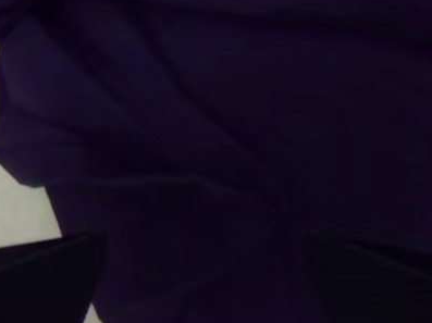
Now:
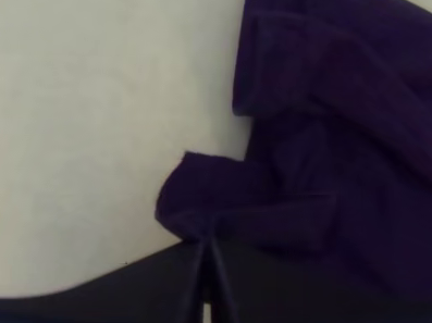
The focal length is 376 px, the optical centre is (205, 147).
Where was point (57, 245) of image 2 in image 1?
out of view
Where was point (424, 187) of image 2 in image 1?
[215, 24]
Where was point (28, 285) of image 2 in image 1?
out of view
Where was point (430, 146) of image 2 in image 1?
out of view
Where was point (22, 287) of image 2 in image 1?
out of view
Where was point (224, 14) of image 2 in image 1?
out of view
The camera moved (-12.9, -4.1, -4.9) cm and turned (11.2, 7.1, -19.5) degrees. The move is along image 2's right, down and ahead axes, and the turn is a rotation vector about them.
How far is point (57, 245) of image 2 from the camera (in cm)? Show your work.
Same point in image 1: out of view, so can't triangulate
Depth by eye ~ 18.1 cm
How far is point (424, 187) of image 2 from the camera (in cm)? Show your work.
Same point in image 1: (215, 24)
Lens distortion: too large to triangulate
Depth by eye ~ 18.9 cm
